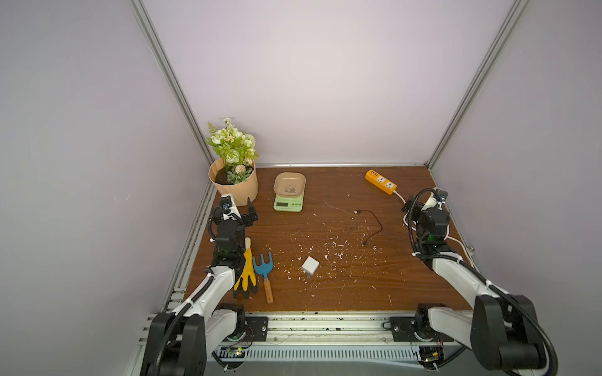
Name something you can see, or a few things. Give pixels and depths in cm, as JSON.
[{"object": "green electronic scale", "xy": [282, 203], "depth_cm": 106.3}, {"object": "beige panda bowl", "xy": [286, 184], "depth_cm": 110.3}, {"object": "green white artificial flowers", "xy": [237, 153], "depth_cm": 91.4}, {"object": "blue garden fork", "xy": [263, 267], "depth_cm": 87.2}]
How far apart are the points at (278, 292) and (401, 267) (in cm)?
47.9
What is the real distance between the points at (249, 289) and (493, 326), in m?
0.703
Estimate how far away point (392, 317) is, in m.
0.768
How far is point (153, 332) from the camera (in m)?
0.416
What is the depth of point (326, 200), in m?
1.101
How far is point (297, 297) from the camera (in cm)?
81.9
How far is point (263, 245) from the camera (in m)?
0.945
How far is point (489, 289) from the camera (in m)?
0.458
